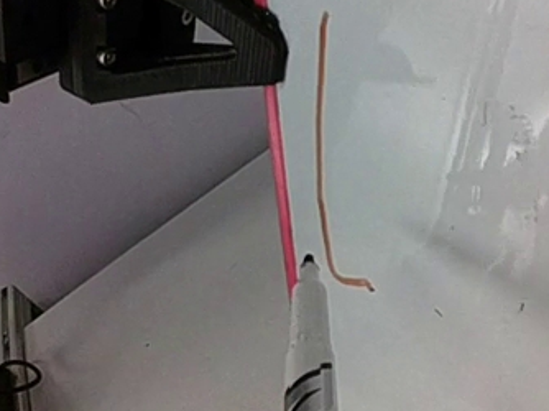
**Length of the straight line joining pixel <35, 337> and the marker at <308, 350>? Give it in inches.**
around 20in

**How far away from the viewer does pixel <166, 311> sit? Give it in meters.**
around 0.48m

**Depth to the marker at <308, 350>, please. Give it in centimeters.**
around 11cm

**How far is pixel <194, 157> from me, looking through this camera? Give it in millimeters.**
around 564mm

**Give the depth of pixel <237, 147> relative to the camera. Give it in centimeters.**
around 58cm

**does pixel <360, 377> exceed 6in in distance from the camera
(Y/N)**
Y

